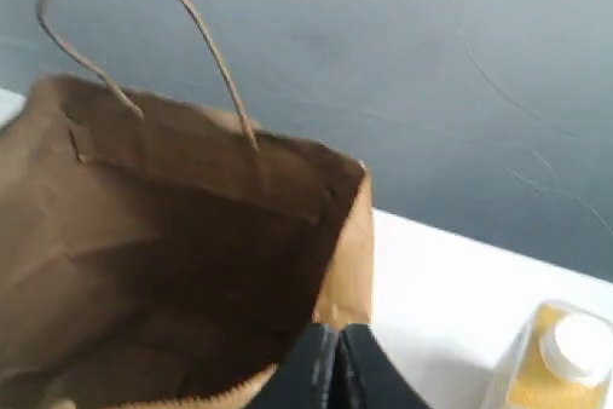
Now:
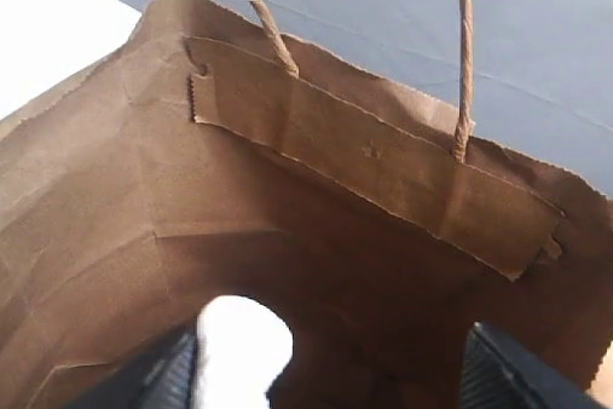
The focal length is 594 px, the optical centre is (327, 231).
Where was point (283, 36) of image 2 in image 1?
[124, 92]
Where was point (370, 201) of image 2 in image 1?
[215, 192]
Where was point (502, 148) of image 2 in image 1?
[275, 136]
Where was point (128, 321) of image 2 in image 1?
[57, 331]
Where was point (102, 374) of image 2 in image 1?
[42, 380]
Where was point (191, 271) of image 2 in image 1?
[102, 283]
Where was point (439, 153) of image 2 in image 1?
[243, 148]
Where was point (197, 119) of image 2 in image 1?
[82, 158]
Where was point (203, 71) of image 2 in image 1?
[79, 124]
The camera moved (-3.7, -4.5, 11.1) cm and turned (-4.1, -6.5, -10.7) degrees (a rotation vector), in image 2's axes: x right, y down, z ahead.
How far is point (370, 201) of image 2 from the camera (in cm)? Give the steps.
Same point in image 1: (215, 192)
Lens distortion: small
Corrected for the turn = (215, 192) rotated by (4.1, 6.5, 10.7) degrees = (296, 136)
Parallax in x = 296 - 370 = -74 px
Pixels from centre = 296 - 327 = -31 px
Depth = (focal length · move right - pixels from centre · move ahead) / parallax = (594 · (-3.7) - (-31) · 11.1) / (-74) = (-2197.8 - (-344.1)) / (-74) = -1853.7 / (-74) = 25.1 cm
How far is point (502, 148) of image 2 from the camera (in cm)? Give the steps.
Same point in image 1: (275, 136)
Lens distortion: small
Corrected for the turn = (275, 136) rotated by (4.1, 6.5, 10.7) degrees = (365, 90)
Parallax in x = 365 - 502 = -137 px
Pixels from centre = 365 - 327 = 38 px
Depth = (focal length · move right - pixels from centre · move ahead) / parallax = (594 · (-3.7) - 38 · 11.1) / (-137) = (-2197.8 - 421.8) / (-137) = -2619.6 / (-137) = 19.1 cm
